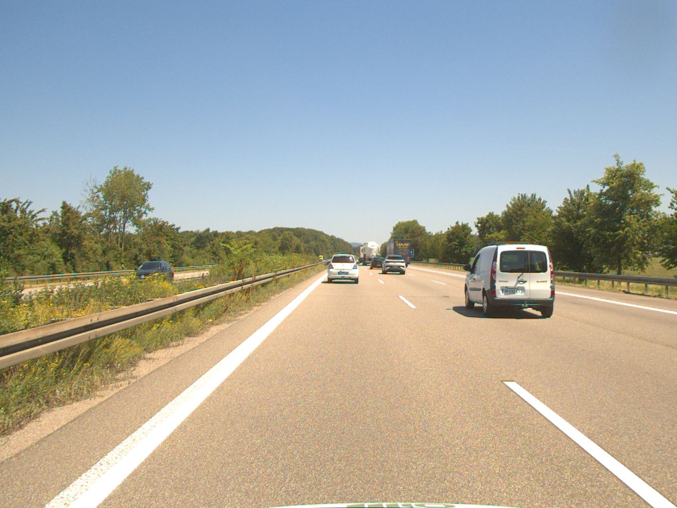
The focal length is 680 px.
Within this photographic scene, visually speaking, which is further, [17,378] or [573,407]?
[17,378]

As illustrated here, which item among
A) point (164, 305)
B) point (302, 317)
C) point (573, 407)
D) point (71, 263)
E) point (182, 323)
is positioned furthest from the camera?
point (71, 263)

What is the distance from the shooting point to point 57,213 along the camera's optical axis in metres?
64.8

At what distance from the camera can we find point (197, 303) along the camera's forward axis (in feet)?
47.4

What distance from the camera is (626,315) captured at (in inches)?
711

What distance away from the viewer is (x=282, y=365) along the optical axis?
945 centimetres

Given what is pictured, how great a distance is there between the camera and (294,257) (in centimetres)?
4186

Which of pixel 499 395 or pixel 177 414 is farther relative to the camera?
pixel 499 395

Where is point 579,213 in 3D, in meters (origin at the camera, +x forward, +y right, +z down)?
(50.30, 17.93, -2.91)

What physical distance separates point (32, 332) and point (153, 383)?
4.72 ft

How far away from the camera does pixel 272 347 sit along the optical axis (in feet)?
37.4

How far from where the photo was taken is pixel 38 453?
17.5ft

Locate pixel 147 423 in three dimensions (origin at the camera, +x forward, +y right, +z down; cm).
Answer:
(633, -174, 147)

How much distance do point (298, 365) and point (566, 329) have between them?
7308mm

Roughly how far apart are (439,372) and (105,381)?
415 centimetres

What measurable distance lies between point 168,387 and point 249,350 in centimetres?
312

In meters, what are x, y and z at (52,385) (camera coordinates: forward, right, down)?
(7.28, -2.99, 1.32)

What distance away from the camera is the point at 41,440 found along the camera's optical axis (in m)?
5.83

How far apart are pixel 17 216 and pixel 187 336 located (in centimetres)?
4581

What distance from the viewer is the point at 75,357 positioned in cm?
842

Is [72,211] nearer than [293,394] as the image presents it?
No

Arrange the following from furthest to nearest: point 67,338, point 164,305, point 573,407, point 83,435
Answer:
point 164,305 → point 67,338 → point 573,407 → point 83,435

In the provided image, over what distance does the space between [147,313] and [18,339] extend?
14.8 feet
